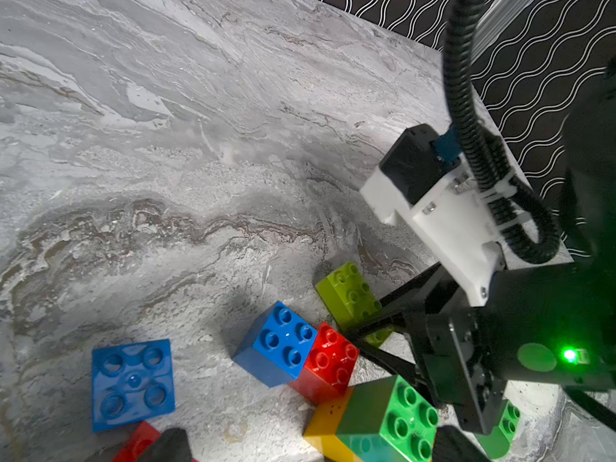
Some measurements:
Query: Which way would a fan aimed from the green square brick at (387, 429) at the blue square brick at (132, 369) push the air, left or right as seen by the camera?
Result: left
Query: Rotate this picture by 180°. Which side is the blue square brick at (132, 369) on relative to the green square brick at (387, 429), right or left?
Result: right
